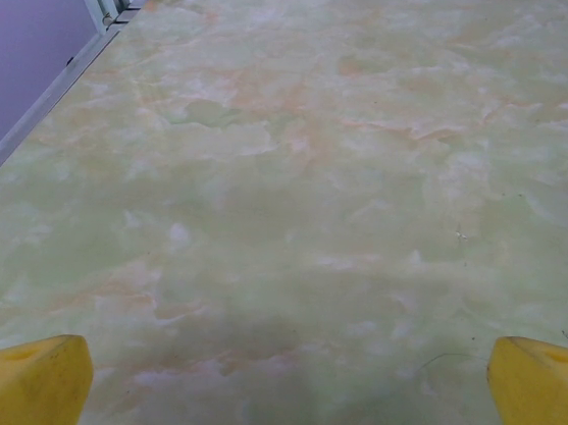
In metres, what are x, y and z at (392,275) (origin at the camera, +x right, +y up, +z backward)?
(0.048, -0.028, -0.179)

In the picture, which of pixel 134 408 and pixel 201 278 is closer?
pixel 134 408

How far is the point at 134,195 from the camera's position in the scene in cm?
22.2

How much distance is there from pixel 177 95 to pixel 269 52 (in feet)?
0.27

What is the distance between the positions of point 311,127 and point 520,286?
14.2 cm

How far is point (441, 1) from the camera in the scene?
342 millimetres

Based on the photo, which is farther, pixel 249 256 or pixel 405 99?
pixel 405 99

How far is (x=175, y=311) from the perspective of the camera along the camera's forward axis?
0.18 m

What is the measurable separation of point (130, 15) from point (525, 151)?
0.39 metres

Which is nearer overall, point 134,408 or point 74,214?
point 134,408

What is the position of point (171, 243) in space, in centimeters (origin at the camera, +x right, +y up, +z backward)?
(-5.6, -1.5, -19.9)

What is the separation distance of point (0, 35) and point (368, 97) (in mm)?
302

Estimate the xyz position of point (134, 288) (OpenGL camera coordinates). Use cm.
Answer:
(-6.9, -3.5, -18.4)

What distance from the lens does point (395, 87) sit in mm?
268

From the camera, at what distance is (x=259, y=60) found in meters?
0.30

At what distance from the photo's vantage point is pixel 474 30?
1.009 ft

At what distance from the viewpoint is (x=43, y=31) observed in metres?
0.36

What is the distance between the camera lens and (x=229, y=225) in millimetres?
204

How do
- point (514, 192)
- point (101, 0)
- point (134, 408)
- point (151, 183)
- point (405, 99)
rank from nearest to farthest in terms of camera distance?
point (134, 408) < point (514, 192) < point (151, 183) < point (405, 99) < point (101, 0)

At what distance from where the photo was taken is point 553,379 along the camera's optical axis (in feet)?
0.24

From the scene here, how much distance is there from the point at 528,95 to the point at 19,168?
323 mm

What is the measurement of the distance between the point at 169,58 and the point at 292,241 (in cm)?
20.5

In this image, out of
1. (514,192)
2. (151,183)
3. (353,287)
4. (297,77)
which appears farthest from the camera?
(297,77)
